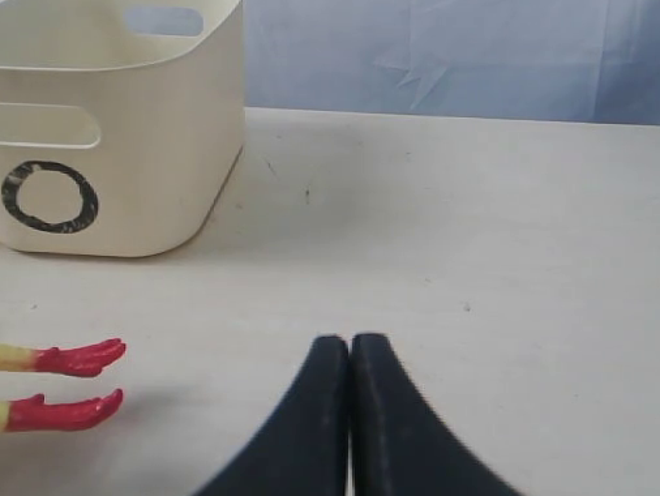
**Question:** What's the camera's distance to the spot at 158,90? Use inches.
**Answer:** 15.9 in.

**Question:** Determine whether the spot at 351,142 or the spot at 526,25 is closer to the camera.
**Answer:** The spot at 351,142.

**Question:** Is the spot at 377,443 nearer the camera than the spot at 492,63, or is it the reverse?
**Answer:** The spot at 377,443.

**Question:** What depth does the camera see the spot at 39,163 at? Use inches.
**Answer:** 16.8 in.

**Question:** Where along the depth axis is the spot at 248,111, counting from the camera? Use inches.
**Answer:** 27.3 in.

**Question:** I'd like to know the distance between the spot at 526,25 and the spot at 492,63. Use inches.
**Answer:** 2.3 in.

